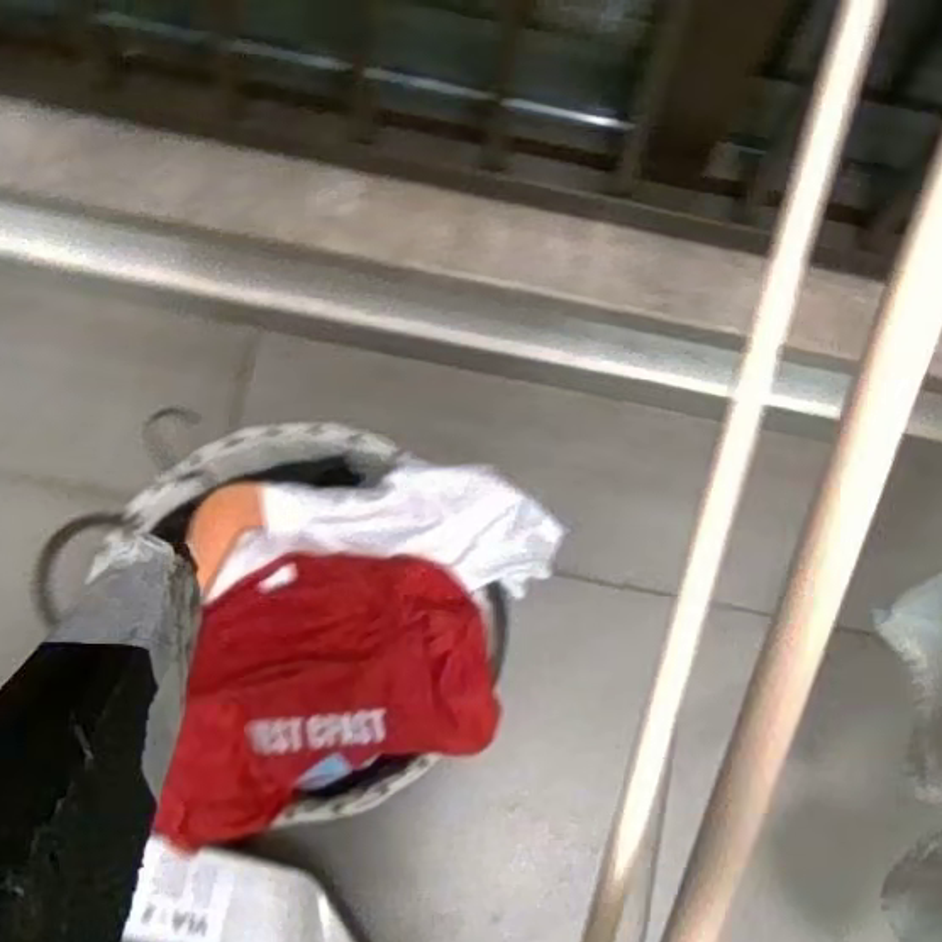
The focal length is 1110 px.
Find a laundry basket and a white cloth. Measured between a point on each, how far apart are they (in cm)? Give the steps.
Laundry basket: pixel (322, 454), depth ≈ 103.1 cm
White cloth: pixel (443, 514), depth ≈ 98.3 cm
Offset across the image ≈ 13.1 cm
Depth offset = 103.1 - 98.3 = 4.8 cm
Straight-line distance = sqrt(offset across the image^2 + depth offset^2) = sqrt(13.1^2 + 4.8^2) = 14.0 cm
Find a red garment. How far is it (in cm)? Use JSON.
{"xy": [338, 663], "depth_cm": 93.1}
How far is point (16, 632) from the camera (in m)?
1.268
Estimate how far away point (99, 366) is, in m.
1.317
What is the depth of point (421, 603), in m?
0.917
